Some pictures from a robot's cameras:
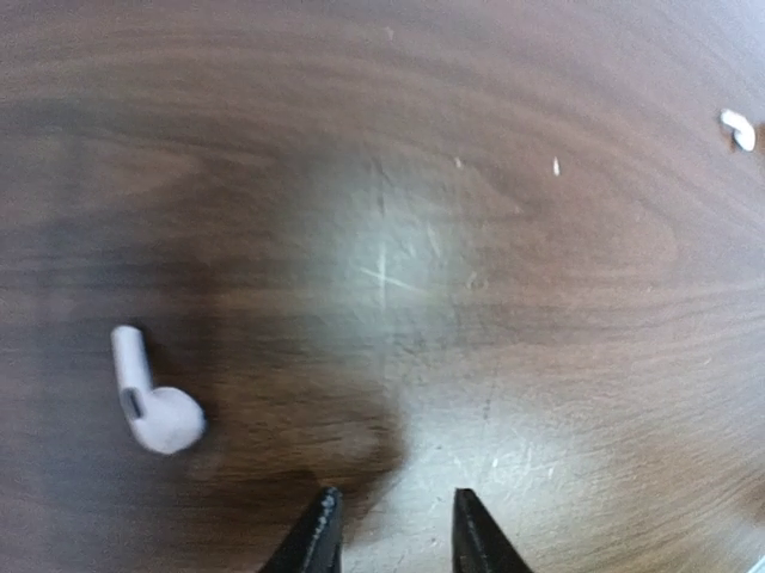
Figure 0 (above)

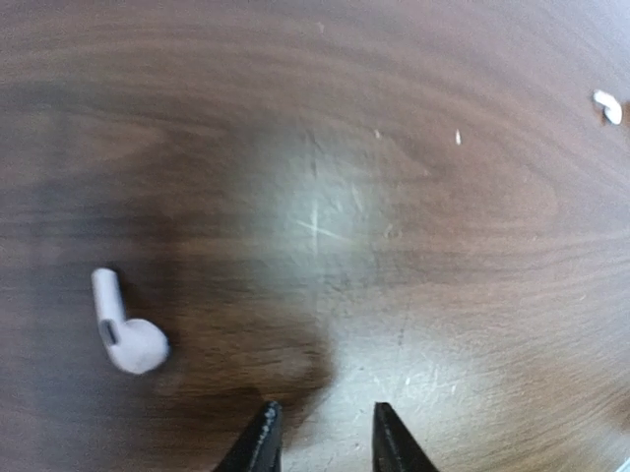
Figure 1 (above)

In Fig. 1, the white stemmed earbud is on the left.
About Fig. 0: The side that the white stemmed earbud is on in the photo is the left.
